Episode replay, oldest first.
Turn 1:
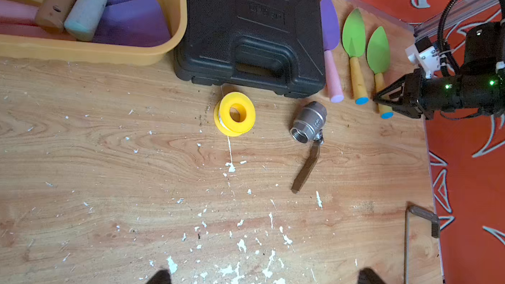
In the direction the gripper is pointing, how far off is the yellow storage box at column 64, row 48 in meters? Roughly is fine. 0.17
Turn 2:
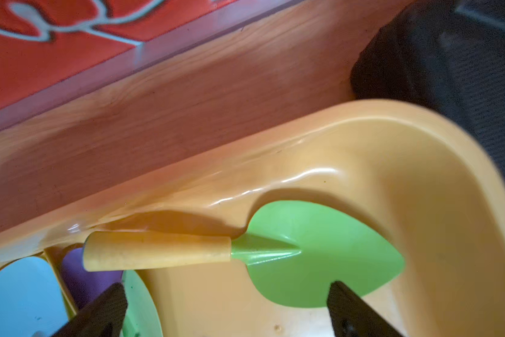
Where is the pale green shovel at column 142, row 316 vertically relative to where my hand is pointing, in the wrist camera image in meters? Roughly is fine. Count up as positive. -0.07
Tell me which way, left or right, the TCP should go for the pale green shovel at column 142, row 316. left
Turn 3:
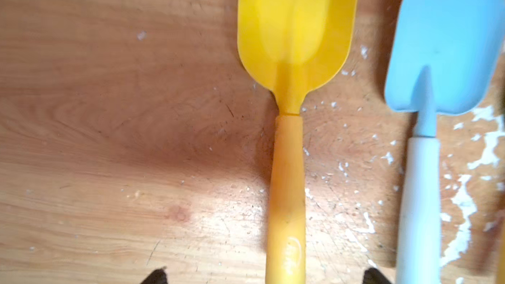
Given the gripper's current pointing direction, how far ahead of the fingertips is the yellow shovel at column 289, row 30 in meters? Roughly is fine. 0.10
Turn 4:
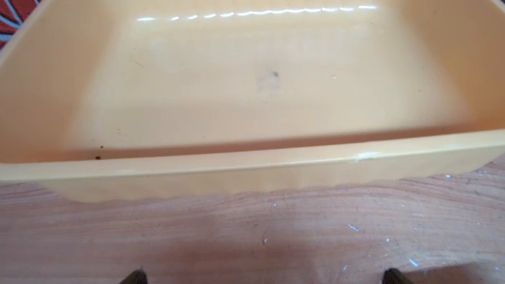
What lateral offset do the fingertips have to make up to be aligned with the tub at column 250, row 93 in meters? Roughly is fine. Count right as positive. -0.01
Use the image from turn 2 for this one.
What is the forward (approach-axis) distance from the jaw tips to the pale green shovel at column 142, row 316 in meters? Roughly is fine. 0.03
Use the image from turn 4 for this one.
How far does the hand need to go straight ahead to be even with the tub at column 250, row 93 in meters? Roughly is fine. 0.16
